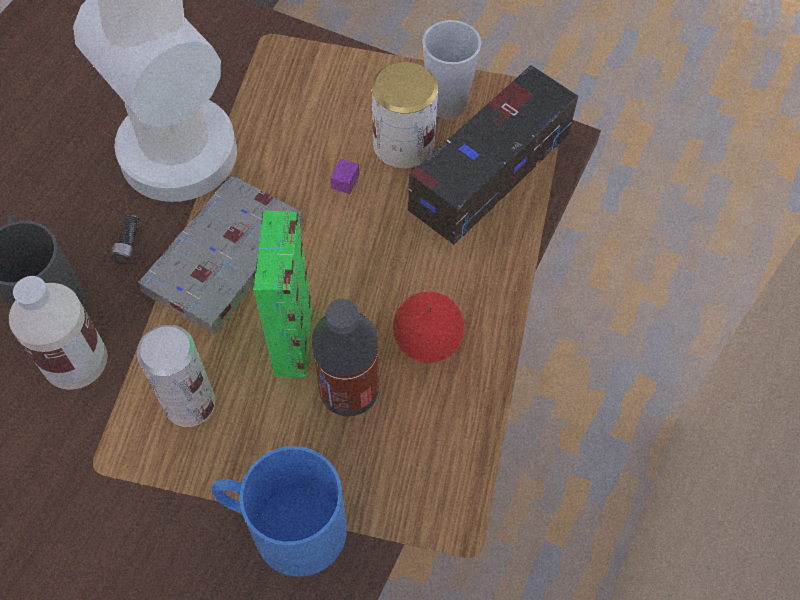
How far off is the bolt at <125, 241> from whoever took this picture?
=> ~1107 millimetres
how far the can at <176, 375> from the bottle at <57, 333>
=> ~134 millimetres
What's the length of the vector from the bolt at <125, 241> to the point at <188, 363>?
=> ~259 millimetres
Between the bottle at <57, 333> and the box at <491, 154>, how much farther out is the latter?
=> ~154 millimetres
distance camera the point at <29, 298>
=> ~918 millimetres
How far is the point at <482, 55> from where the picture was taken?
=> ~2167 millimetres
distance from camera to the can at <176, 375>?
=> ~909 millimetres
